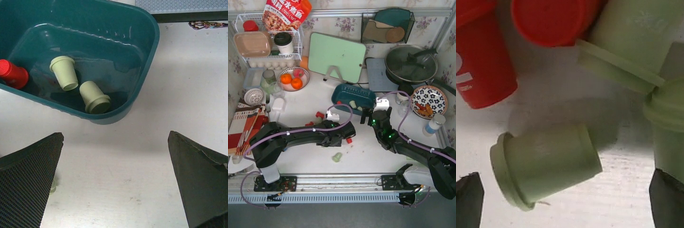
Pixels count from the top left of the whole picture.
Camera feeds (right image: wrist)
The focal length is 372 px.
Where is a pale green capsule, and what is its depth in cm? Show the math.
Position in the image: (545, 165)
Endpoints: (497, 180), (590, 140)
Size in the image = sqrt((590 - 497)^2 + (180 - 140)^2) = 101 px
True size ≈ 4.2 cm
Depth = focal length * true size / size in the image = 372 * 4.2 / 101 = 15.5 cm
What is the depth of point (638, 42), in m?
0.127
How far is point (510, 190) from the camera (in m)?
0.156
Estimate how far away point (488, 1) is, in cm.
14.6
